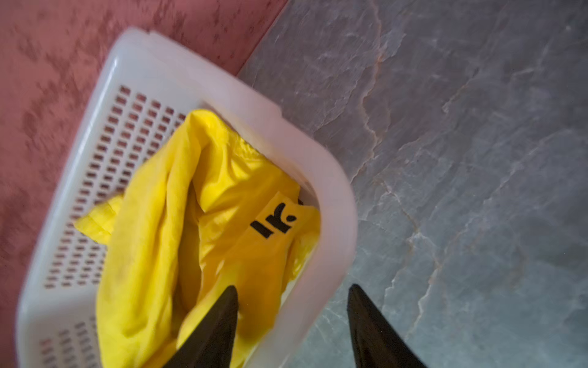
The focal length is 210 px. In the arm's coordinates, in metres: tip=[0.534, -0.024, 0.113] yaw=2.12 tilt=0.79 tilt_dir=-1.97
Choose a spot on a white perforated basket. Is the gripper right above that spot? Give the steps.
White perforated basket: at (156, 81)
Where the gripper would land: (345, 258)
Offset right in the picture ≈ -0.136 m
Offset up in the picture ≈ 0.145 m
Picture right, in the arm's axes = (cos(yaw), sin(yaw)) = (cos(2.12), sin(2.12)) = (-0.522, 0.853)
Picture up, in the arm's axes = (-sin(yaw), cos(yaw)) = (-0.853, -0.522)
Move = offset right × picture right + offset up × picture up = -0.136 × (-0.522, 0.853) + 0.145 × (-0.853, -0.522) = (-0.053, -0.192) m
New position = tip + move = (0.534, -0.024) + (-0.053, -0.192) = (0.481, -0.216) m
Length of the move = √((-0.053)² + (-0.192)²) = 0.199 m
Lined up (within 0.02 m)? 0.199 ≥ 0.02, so no
